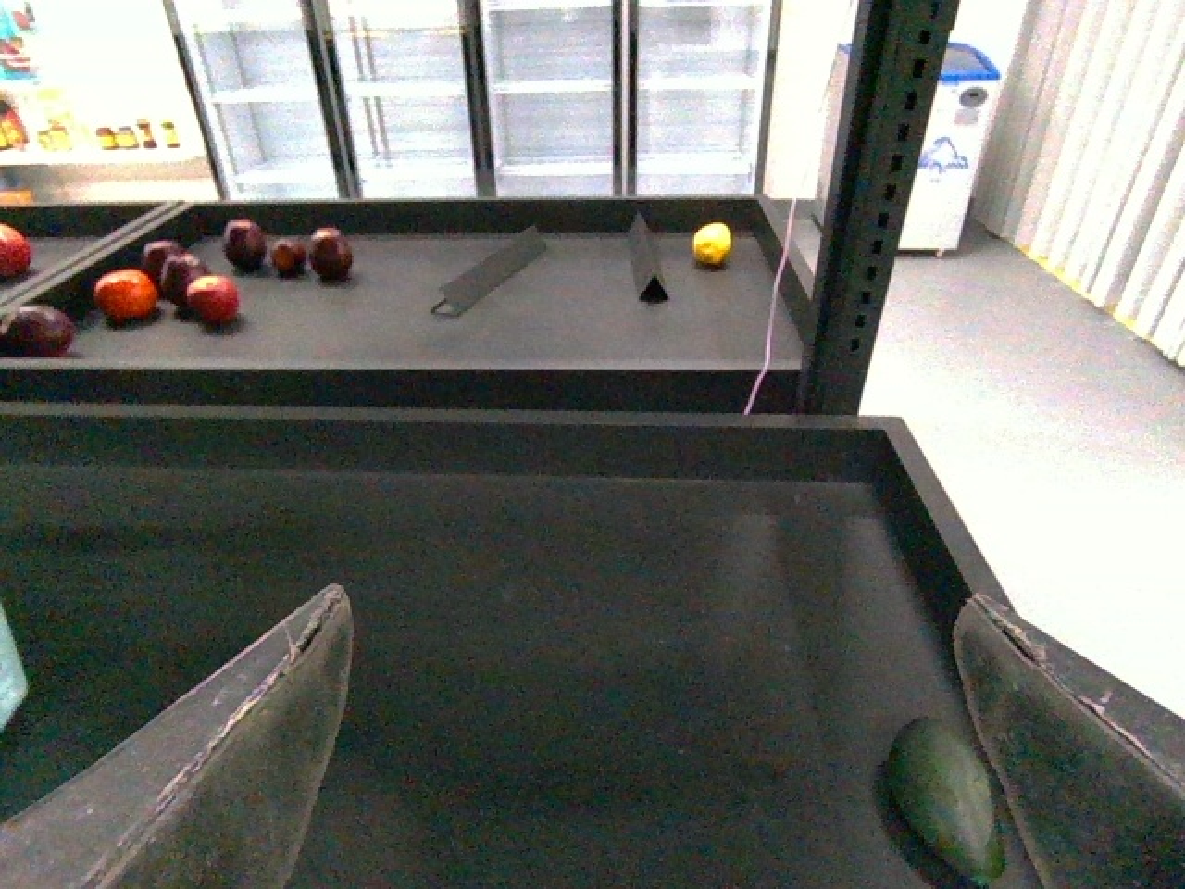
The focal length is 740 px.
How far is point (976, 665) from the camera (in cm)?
9.6
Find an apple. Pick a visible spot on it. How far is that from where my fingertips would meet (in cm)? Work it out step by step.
Where the fingertips would meet: at (650, 618), depth ≈ 10.0 cm
Apple: at (212, 295), depth ≈ 117.3 cm
Forward = object depth - fingertip depth = 117.3 - 10.0 = 107.3 cm
Right of the fingertips ≈ -61.7 cm
Down from the fingertips ≈ -27.6 cm
Distance = √(forward² + right² + down²) = √(107.3² + (-61.7)² + (-27.6)²) = 126.8 cm
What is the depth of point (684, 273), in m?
1.336
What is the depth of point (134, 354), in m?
1.091
